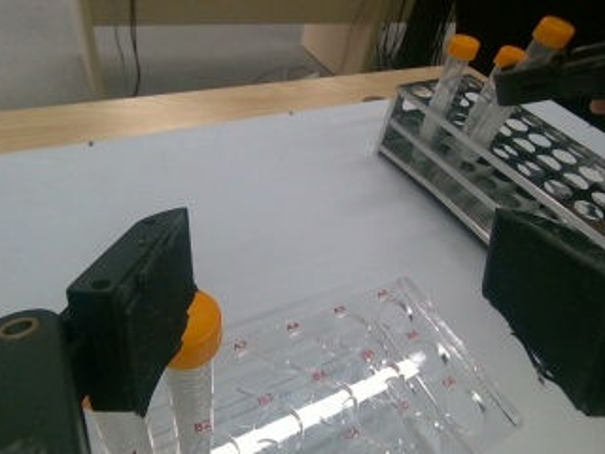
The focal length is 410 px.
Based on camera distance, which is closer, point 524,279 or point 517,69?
point 524,279

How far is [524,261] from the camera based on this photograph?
0.09m

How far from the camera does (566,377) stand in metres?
0.08

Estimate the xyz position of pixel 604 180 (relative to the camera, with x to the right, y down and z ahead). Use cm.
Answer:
(22.2, -3.4, 30.3)

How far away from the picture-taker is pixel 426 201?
14.60 inches

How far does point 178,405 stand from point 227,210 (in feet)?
0.66

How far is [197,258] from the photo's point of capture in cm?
28.3

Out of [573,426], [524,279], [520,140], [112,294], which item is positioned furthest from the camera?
[520,140]

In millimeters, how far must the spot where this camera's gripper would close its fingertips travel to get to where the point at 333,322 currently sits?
82

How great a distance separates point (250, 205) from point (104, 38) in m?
2.01

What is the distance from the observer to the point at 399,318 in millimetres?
190

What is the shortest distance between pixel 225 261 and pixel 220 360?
12.9 cm

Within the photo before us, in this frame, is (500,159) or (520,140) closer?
(500,159)

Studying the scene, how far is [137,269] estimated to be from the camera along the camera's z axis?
70 millimetres

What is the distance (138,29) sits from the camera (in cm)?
219.4

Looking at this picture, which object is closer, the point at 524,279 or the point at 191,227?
the point at 524,279

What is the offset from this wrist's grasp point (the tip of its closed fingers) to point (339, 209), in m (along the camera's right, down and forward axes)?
(0.022, -0.017, 0.233)

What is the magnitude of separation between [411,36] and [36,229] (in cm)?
149.5

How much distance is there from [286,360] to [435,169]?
0.844 ft

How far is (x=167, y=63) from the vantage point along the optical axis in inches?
77.44

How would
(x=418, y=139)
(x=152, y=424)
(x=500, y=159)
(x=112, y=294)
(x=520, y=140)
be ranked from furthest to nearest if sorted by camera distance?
(x=418, y=139), (x=520, y=140), (x=500, y=159), (x=152, y=424), (x=112, y=294)

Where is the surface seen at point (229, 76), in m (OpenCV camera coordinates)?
(-0.352, -0.726, 1.973)

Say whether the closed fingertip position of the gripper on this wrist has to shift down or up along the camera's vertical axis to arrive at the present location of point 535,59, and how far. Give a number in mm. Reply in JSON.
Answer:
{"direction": "up", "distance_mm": 113}

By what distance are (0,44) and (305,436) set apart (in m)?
2.38

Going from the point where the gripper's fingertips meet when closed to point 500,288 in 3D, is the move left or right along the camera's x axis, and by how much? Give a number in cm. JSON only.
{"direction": "right", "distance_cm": 3.8}

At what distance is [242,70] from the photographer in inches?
80.03

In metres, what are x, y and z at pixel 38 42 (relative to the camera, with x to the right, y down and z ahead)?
(-1.254, -0.877, 1.915)
